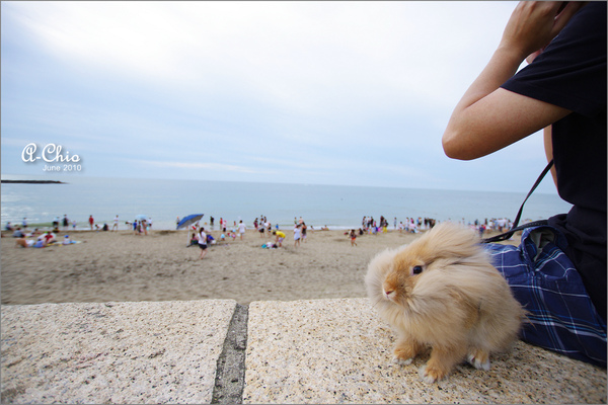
Input: Work out how far the fluffy rabbit located at 444,301 is from the camera's viewpoint. In cm, please. A rough figure will do. Spell it out.
Output: forty-four centimetres
